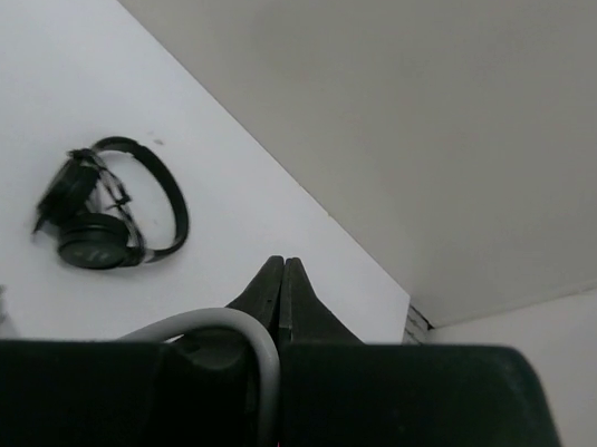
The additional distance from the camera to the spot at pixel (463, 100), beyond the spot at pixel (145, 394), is 20.0 inches.
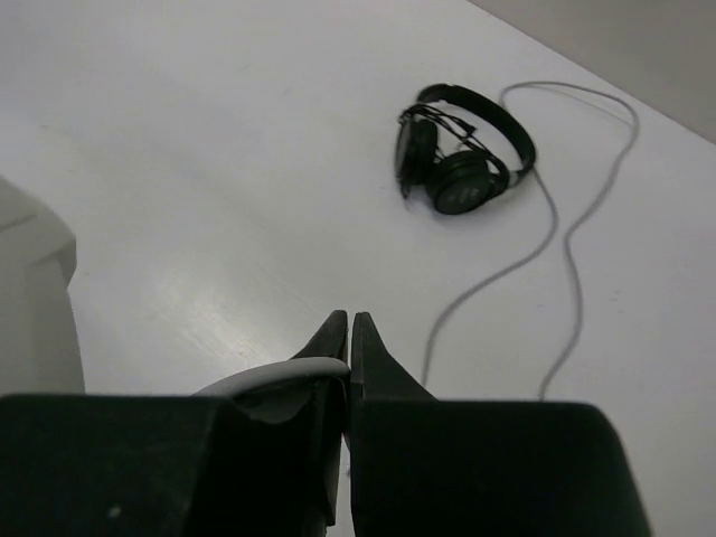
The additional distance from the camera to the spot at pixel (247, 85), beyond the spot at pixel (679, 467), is 5.4 inches.
